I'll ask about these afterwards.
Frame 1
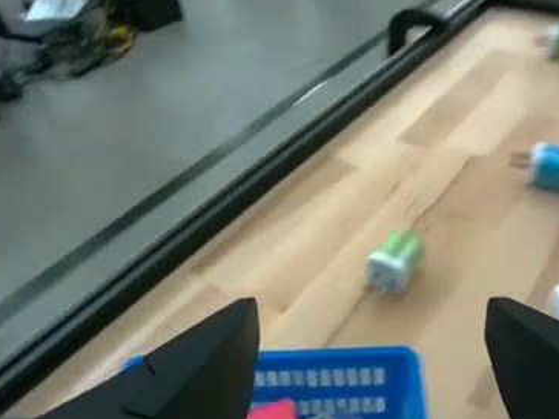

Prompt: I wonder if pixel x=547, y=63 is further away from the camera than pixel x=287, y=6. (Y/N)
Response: N

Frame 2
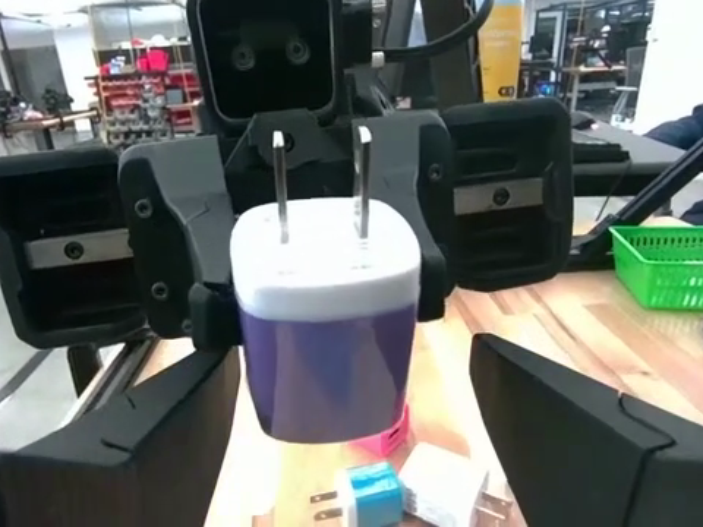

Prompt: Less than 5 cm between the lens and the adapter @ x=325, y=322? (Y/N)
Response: N

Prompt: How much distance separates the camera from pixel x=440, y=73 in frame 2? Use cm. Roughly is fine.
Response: 45

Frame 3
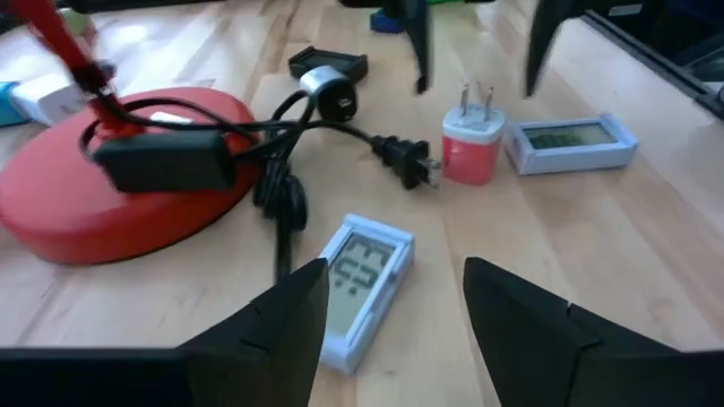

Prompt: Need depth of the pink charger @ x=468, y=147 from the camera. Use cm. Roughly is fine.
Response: 19

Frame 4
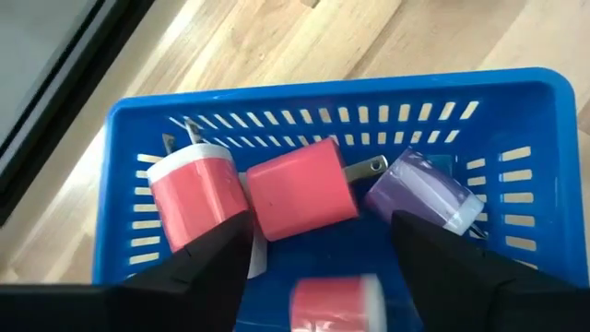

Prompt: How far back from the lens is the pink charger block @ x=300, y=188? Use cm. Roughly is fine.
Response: 12

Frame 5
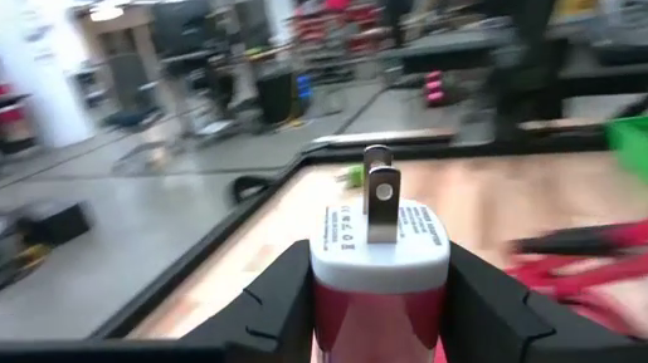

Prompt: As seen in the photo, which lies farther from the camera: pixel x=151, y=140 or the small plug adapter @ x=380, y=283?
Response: pixel x=151, y=140

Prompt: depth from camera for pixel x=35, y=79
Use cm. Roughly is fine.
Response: 459

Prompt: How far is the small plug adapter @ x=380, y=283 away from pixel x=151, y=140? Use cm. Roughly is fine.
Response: 477

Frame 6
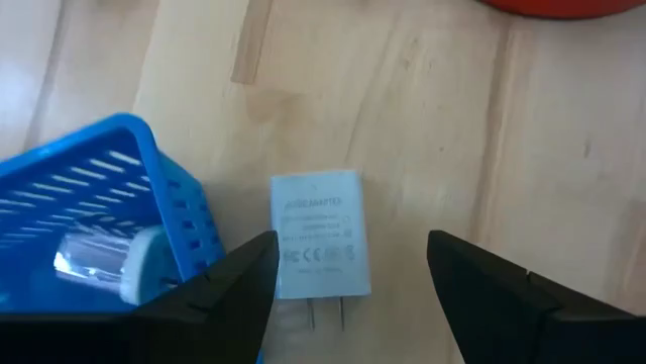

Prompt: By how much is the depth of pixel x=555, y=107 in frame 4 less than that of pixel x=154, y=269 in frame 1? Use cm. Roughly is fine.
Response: 30

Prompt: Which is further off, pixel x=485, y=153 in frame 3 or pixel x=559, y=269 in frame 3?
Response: pixel x=485, y=153 in frame 3

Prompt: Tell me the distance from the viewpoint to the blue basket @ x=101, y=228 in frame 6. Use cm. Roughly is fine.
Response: 13

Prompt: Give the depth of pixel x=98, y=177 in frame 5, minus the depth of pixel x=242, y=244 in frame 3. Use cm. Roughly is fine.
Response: 389

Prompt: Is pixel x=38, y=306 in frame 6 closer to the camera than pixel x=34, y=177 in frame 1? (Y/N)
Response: Y

